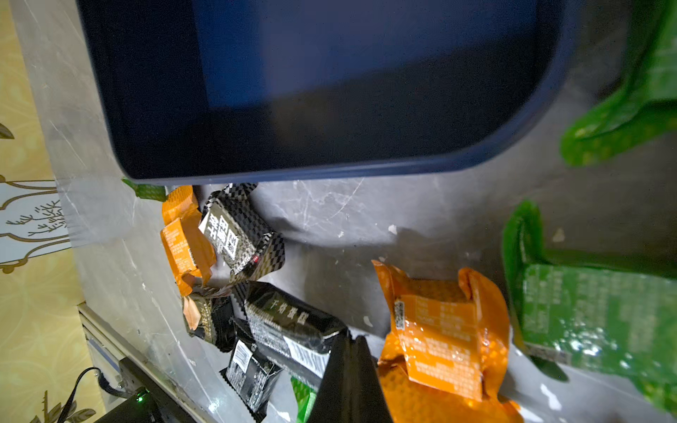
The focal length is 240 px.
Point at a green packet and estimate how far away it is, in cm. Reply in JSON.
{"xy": [593, 314], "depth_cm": 7.4}
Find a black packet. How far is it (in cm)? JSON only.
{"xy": [294, 332], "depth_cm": 11.6}
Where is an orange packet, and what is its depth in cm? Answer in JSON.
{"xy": [191, 256], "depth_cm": 19.1}
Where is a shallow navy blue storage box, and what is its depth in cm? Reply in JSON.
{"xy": [252, 90], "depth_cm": 14.6}
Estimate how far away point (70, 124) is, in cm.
31.9
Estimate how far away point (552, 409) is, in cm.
10.1
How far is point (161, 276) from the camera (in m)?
0.268
